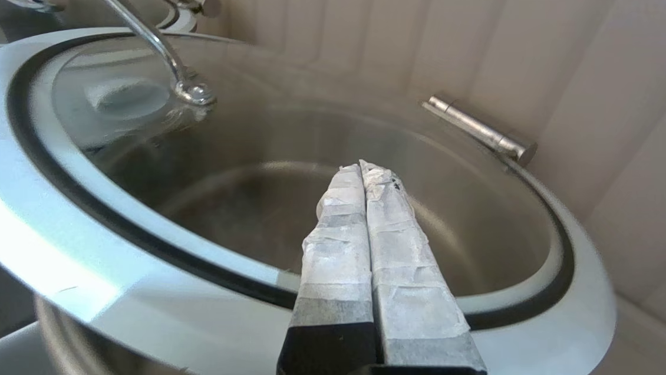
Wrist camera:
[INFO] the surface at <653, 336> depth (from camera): 319 mm.
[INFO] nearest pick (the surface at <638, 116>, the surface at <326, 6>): The surface at <638, 116>.
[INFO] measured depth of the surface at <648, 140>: 293 mm.
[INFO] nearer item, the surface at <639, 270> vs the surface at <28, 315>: The surface at <28, 315>.
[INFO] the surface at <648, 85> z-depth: 282 mm.
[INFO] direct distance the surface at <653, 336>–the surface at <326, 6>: 495 mm.
